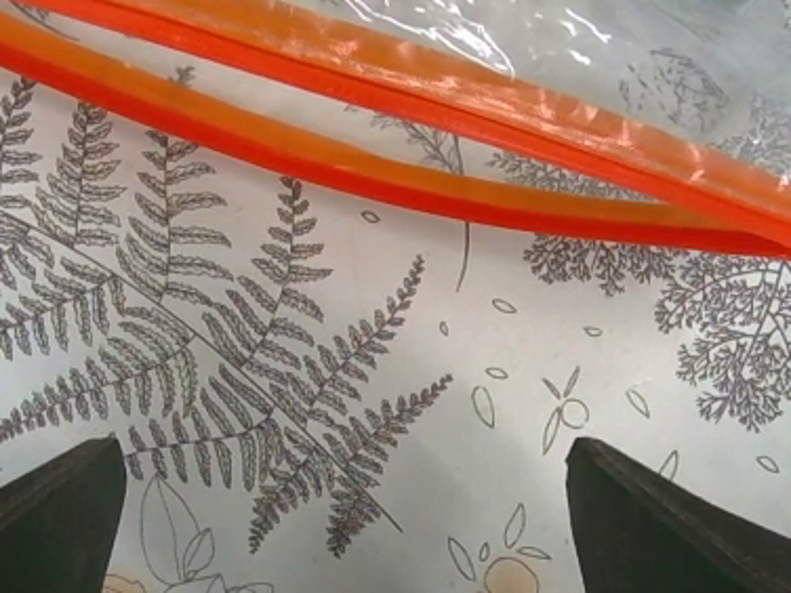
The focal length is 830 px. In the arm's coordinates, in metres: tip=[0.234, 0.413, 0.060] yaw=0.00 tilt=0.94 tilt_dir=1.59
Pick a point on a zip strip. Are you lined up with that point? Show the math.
Zip strip: pixel (268, 38)
Going straight down, the gripper lands at: (351, 449)
Offset right in the image ≈ -0.011 m
Offset up in the image ≈ 0.069 m
Image right, in the arm's axes = (cos(yaw), sin(yaw)) = (cos(0.00), sin(0.00)) = (1.000, 0.000)
Image up, in the arm's axes = (-sin(yaw), cos(yaw)) = (0.000, 1.000)
Move = offset right × image right + offset up × image up = -0.011 × (1.000, 0.000) + 0.069 × (0.000, 1.000) = (-0.011, 0.069) m
New position = tip + move = (0.234, 0.413) + (-0.011, 0.069) = (0.223, 0.482) m
Length of the move = √((-0.011)² + 0.069²) = 0.070 m
Lined up (within 0.02 m)? 0.070 ≥ 0.02, so no
